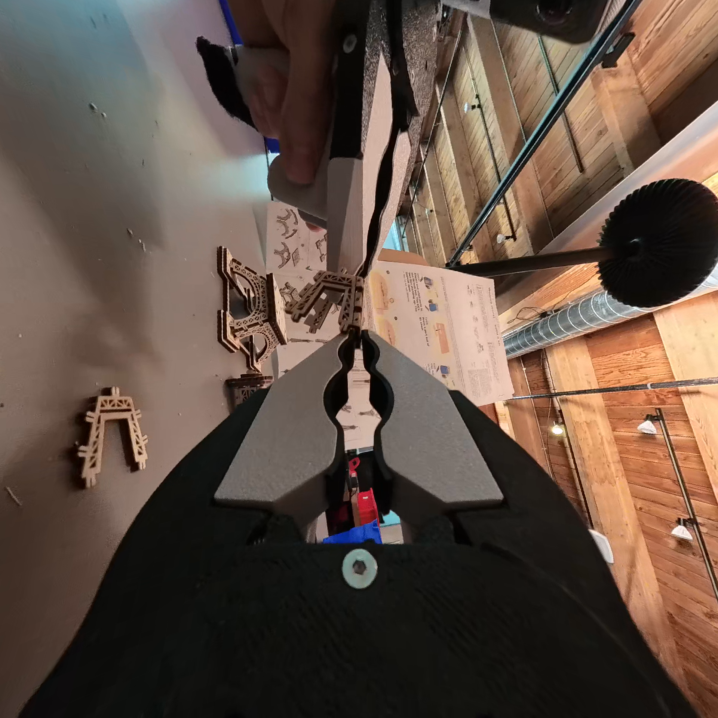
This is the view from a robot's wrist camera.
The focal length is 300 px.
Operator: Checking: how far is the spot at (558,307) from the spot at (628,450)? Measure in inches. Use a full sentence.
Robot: The segment joining the spot at (558,307) and the spot at (628,450) has a length of 62.2 inches.
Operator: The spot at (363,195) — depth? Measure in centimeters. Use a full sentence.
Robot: In camera coordinates, the spot at (363,195) has a depth of 13.4 centimeters.
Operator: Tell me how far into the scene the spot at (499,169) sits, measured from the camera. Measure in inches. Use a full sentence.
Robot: From where the picture was taken, the spot at (499,169) is about 171.5 inches away.
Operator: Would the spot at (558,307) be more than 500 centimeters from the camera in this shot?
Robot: no
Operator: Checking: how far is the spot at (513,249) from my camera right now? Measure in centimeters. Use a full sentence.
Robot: Along the camera's viewing axis, the spot at (513,249) is 432.8 centimeters out.
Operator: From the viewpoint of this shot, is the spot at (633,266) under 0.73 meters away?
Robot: no
